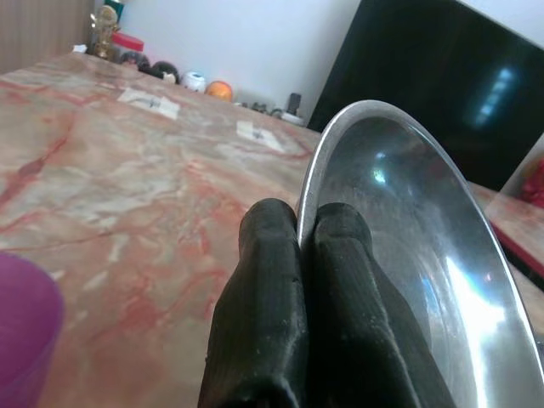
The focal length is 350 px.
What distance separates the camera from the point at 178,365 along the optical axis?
21.6 centimetres

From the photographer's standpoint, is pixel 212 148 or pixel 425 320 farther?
pixel 212 148

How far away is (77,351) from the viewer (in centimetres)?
20.0

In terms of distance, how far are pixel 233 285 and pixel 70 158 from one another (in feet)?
1.227

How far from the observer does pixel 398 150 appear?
0.183m

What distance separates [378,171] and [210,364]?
14.5 centimetres

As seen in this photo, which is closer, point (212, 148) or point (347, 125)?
point (347, 125)

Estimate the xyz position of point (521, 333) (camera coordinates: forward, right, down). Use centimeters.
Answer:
(18.7, 13.3, 7.0)

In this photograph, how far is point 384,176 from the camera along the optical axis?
0.611 ft

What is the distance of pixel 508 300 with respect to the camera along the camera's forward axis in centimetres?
19.5

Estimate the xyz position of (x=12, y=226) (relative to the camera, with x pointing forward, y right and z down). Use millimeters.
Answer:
(259, -200, 17)

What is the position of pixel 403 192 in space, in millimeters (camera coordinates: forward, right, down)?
(196, 72, -7)

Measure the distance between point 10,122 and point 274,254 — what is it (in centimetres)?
44.4

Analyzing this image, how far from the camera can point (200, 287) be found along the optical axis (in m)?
0.279

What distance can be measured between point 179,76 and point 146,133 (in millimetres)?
873

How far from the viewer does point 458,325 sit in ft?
0.637

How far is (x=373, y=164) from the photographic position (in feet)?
0.585

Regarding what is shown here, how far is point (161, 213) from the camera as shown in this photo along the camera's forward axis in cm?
34.5

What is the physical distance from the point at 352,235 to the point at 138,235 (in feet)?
0.865

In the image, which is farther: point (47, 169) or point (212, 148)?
point (212, 148)

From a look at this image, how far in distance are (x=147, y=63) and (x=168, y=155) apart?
87.9 cm

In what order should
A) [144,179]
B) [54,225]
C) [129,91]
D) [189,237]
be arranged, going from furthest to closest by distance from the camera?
[129,91]
[144,179]
[189,237]
[54,225]

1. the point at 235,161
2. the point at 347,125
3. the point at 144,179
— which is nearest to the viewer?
the point at 347,125
